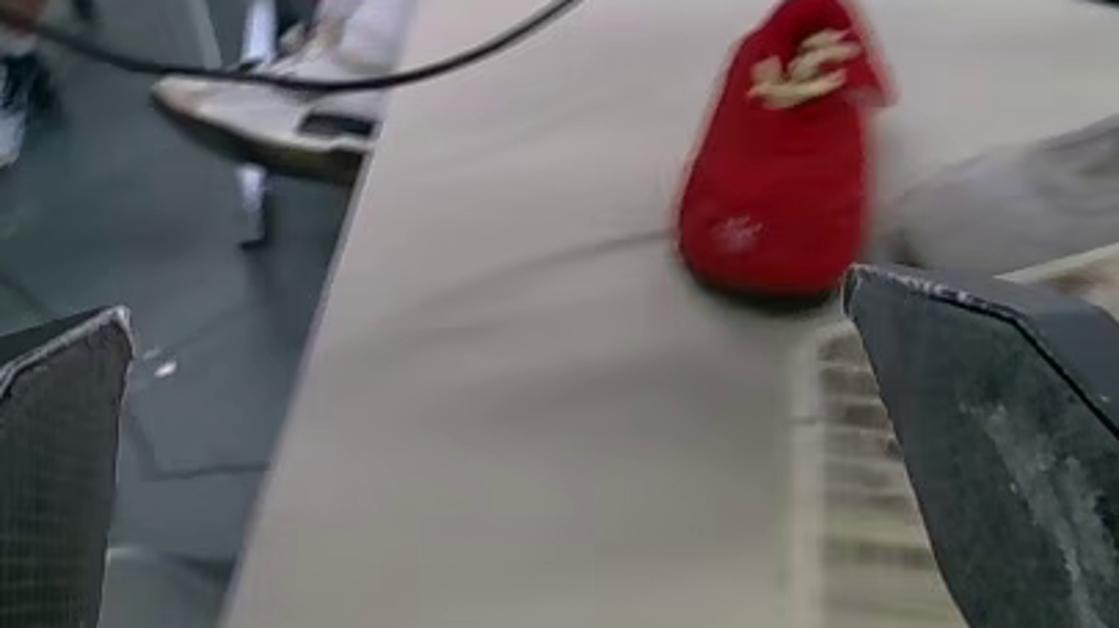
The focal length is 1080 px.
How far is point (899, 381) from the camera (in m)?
0.10
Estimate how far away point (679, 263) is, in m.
0.44
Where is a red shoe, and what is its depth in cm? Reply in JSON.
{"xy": [778, 194], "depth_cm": 41.4}
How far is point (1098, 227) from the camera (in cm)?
37.4
